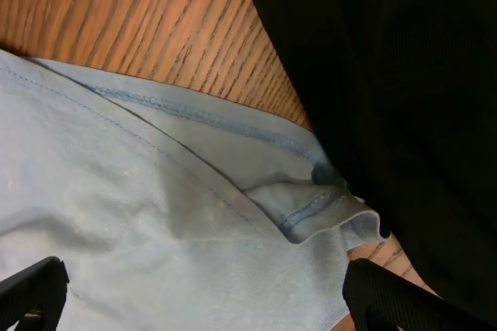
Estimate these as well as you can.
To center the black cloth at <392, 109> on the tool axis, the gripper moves 0.080 m right and 0.039 m up.
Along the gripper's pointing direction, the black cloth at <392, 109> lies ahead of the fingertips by 0.055 m.
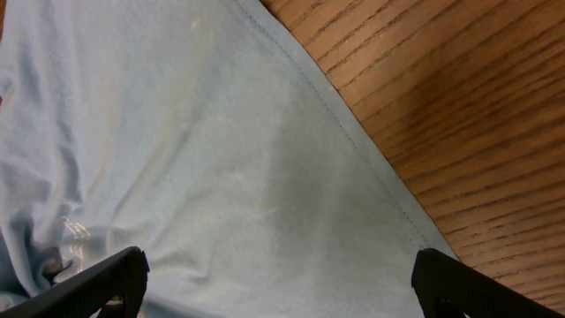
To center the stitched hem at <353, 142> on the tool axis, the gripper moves 0.040 m right and 0.013 m up.
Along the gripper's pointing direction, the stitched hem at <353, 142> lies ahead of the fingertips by 0.076 m.
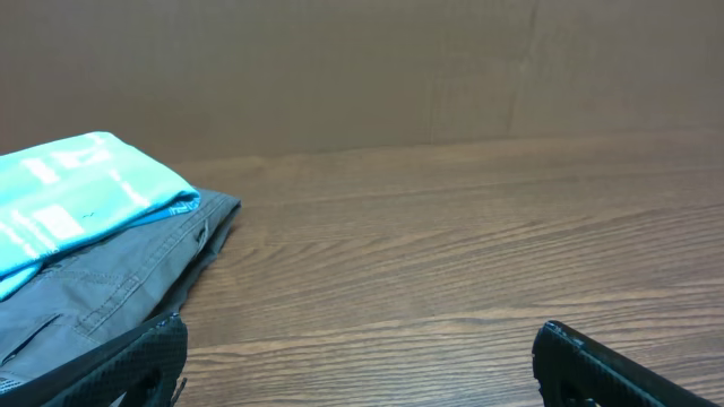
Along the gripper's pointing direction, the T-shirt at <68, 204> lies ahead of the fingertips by 0.205 m.
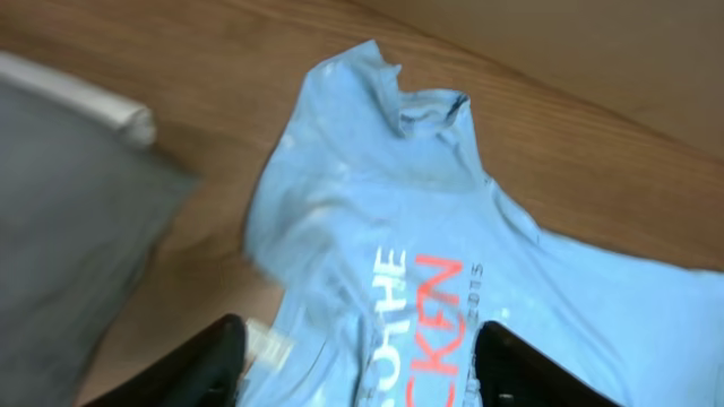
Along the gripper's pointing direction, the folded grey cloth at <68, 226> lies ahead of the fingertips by 0.140 m.
